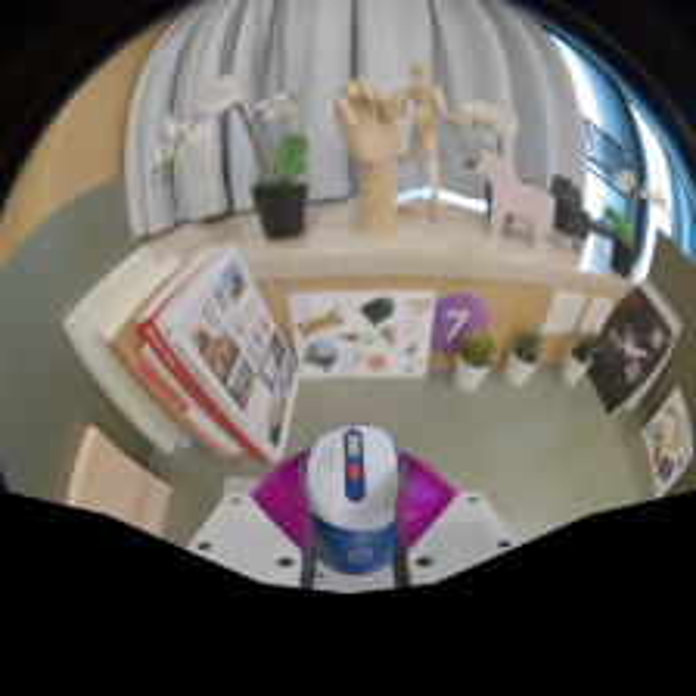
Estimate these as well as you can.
The camera sees the spot at (250, 225) at a depth of 47 centimeters.
In the real scene, the spot at (250, 225) and the spot at (436, 365) are separated by 44 centimeters, point to point.
Of the spot at (132, 334) and the spot at (436, 365), the one farther from the camera is the spot at (436, 365).
Of the spot at (247, 439) and the spot at (321, 293), the one with the larger depth is the spot at (321, 293).
In the comparison between the spot at (278, 172) and the spot at (433, 504), the closer to the camera is the spot at (433, 504).
The spot at (433, 504) lies at a distance from the spot at (278, 172) of about 42 centimeters.
